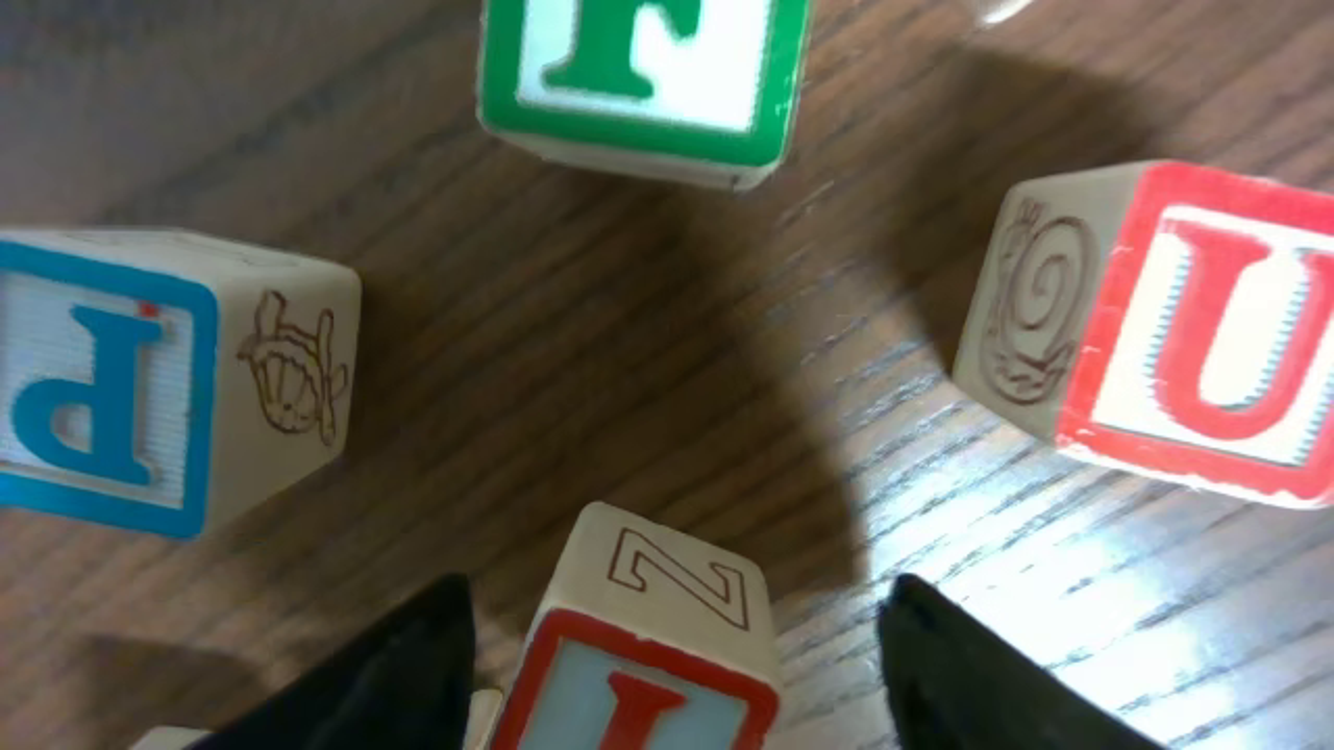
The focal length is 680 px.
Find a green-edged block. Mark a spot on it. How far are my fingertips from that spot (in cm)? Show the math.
Where the fingertips would meet: pixel (665, 615), depth ≈ 9.5 cm
Green-edged block: pixel (640, 86), depth ≈ 6.4 cm
Forward = object depth - fingertip depth = 6.4 - 9.5 = -3.1 cm
Right of the fingertips ≈ -0.2 cm
Down from the fingertips ≈ -6.1 cm
Distance = sqrt(forward^2 + right^2 + down^2) = sqrt((-3.1)^2 + (-0.2)^2 + (-6.1)^2) = 6.8 cm
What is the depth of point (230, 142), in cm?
9.6
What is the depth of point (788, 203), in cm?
9.5
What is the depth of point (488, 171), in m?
0.096
